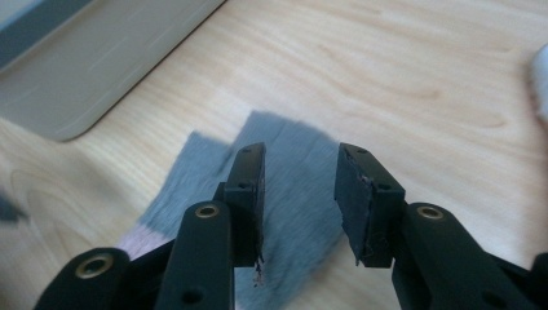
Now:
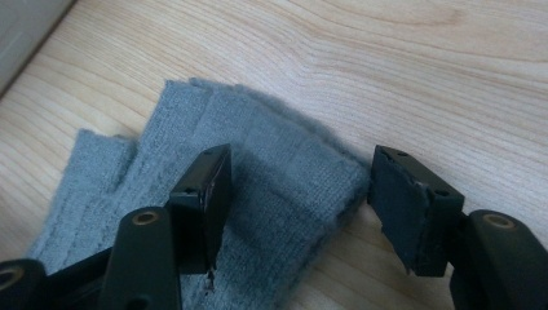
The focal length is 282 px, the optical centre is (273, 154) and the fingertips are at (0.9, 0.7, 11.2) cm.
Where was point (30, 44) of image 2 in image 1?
[142, 74]
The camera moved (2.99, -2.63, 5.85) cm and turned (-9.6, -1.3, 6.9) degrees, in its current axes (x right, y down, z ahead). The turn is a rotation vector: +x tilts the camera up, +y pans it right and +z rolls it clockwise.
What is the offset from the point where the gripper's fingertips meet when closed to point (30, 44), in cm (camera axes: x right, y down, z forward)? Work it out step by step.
In image 1: (142, 74)
Lens distortion: small
With the camera's turn undone = (142, 74) rotated by (9.6, 1.3, -6.9) degrees = (130, 39)
Parallax in x = 130 − 30 = 100 px
Pixels from centre = 130 − 273 = -143 px
Depth = (focal length × move right − pixels from centre × move ahead) / parallax = (282 × 2.99 − (-143) × 5.85) / 100 = (843.18 − (-836.55)) / 100 = 1679.73 / 100 = 16.8 cm
Right of the camera = (x − centre x) × depth / focal length = (30 − 273) × 16.8 / 282 = -14.5 cm
Down from the camera = (y − centre y) × depth / focal length = (44 − 154) × 16.8 / 282 = -6.6 cm
Offset = (right, down, depth) − fingertips = (-14.5, -6.6, 16.8) − (0.9, 0.7, 11.2) = (-15.4, -7.3, 5.6) cm
Between the fingers? no
